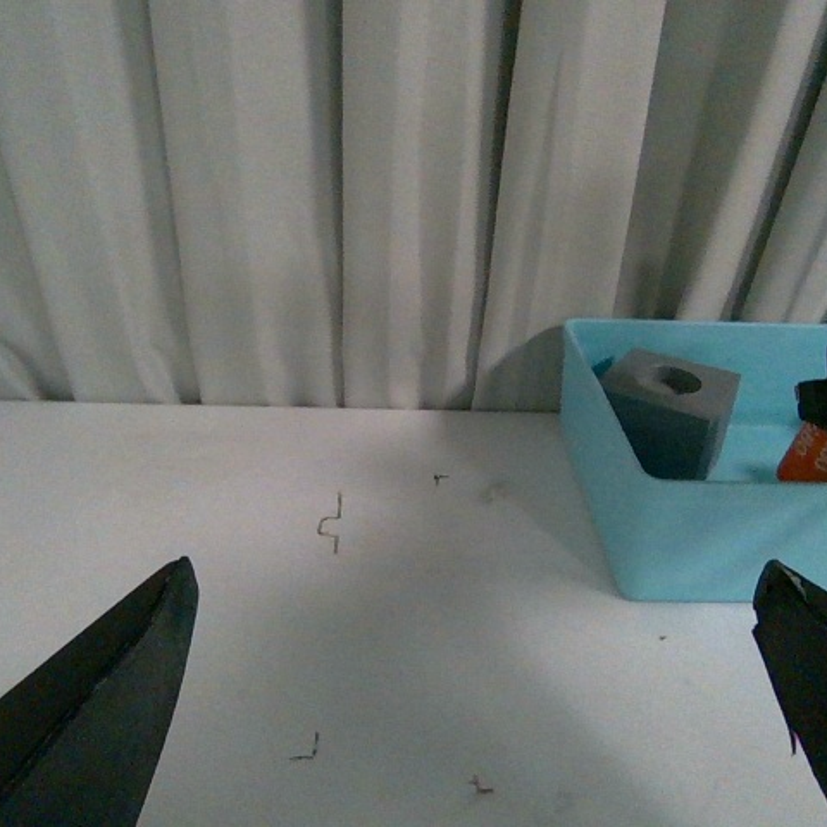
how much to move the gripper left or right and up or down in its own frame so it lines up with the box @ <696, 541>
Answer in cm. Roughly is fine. Right by 17 cm; down by 20 cm.
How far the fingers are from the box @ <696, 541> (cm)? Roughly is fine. 36 cm.
